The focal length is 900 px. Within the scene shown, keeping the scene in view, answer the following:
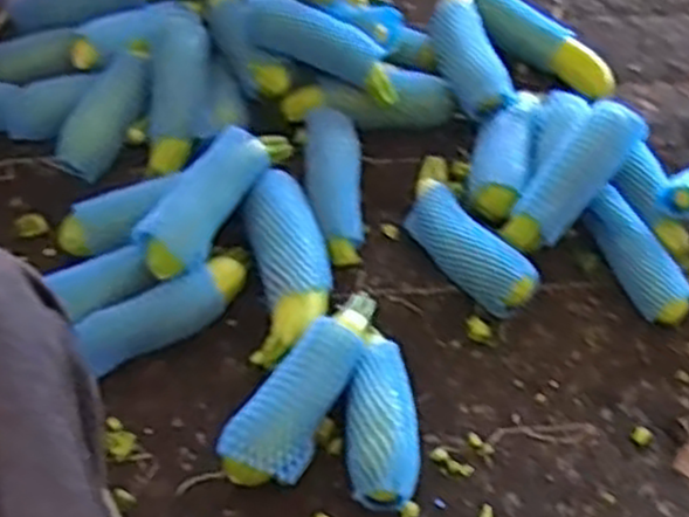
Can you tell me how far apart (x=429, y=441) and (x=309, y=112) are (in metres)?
0.477

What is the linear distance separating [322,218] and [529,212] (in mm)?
245

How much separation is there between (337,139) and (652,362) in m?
0.464

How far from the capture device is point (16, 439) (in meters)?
0.391

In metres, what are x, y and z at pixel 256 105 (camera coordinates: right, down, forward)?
(-0.112, -0.195, 1.192)

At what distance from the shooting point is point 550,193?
1043mm

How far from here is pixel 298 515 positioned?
0.896 m

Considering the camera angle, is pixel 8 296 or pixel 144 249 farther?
pixel 144 249

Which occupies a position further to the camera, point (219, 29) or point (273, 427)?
point (219, 29)

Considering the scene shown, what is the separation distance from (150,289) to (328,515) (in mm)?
318

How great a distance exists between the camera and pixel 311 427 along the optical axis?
0.914m

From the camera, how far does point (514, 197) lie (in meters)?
1.061

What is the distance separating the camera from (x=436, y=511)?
35.28 inches

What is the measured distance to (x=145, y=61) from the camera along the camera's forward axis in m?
1.190

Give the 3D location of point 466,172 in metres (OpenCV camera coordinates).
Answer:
(0.155, -0.107, 1.144)

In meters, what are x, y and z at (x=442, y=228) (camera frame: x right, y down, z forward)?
(0.115, -0.034, 1.048)

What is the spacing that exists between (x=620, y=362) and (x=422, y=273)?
0.840 feet

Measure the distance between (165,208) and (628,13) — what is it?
77.9cm

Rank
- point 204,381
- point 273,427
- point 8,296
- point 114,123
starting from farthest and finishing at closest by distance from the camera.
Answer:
point 114,123 > point 204,381 > point 273,427 > point 8,296

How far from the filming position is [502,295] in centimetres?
100.4

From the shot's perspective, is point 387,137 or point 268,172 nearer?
point 268,172

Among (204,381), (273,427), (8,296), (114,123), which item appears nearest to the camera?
(8,296)

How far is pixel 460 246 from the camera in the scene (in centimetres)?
103.0
